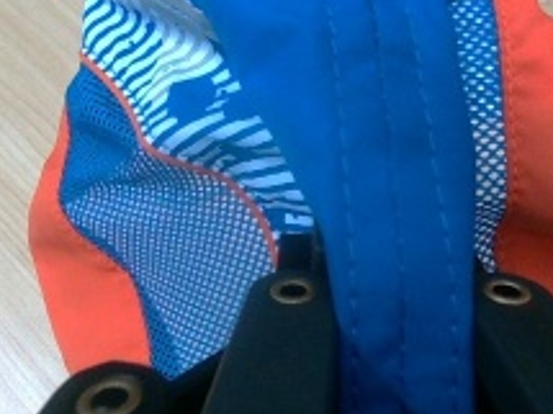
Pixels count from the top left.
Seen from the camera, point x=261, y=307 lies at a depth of 0.075 metres.
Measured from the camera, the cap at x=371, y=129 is 0.078 metres away.
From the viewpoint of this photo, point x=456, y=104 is 0.078 metres away.
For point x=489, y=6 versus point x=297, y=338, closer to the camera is point x=297, y=338.
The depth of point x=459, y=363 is 0.071 metres.
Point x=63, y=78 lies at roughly 0.418 metres from the camera.
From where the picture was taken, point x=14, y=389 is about 0.319 metres away.
